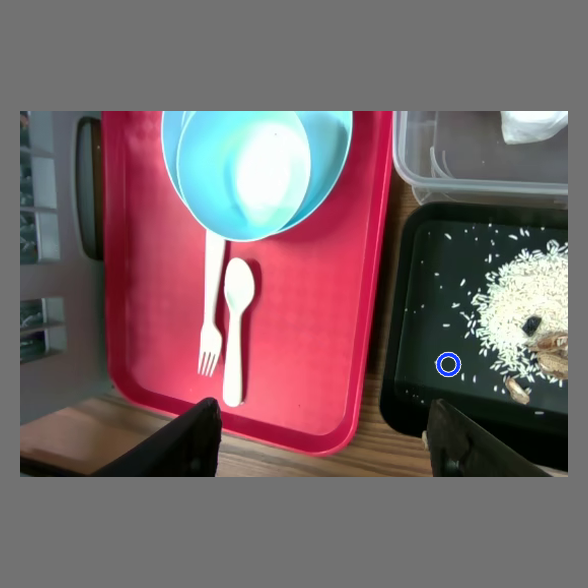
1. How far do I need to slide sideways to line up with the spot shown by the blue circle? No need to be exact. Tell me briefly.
About 0.11 m right.
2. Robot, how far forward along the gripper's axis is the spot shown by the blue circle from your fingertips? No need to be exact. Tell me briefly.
About 0.17 m along the axis.
